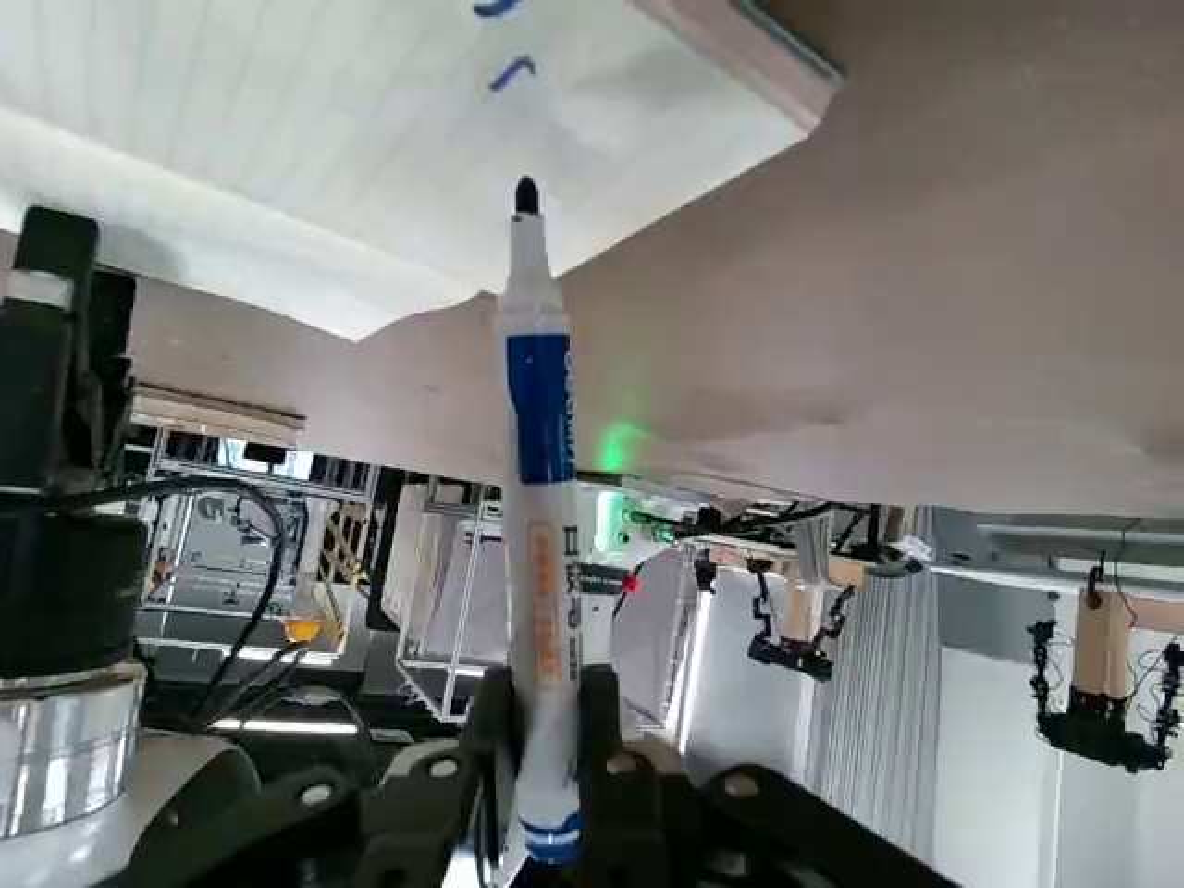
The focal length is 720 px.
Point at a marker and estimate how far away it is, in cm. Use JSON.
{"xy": [541, 528], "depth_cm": 13.1}
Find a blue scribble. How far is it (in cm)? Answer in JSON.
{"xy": [524, 63], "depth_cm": 12.6}
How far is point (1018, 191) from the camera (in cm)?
16.0
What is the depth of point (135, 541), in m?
0.30
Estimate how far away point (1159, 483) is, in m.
0.41
